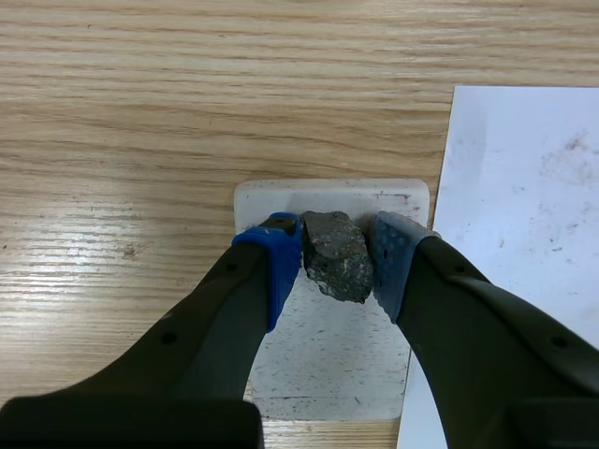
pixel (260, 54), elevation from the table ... 0 centimeters
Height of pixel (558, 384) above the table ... 7 centimeters
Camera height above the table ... 12 centimeters
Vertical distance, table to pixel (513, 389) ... 6 centimeters
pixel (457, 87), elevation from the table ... 0 centimeters
